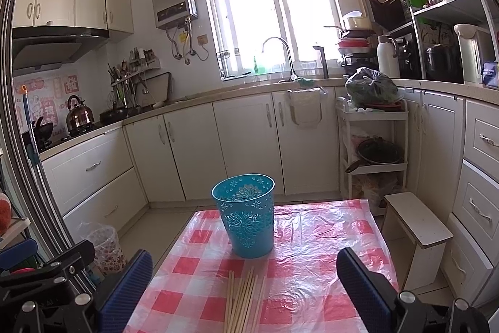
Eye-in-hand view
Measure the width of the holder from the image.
Approximately 4.4 inches
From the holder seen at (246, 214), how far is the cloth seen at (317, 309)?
Approximately 8.8 inches
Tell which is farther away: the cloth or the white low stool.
The white low stool
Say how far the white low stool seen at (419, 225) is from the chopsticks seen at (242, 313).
Approximately 29.2 inches
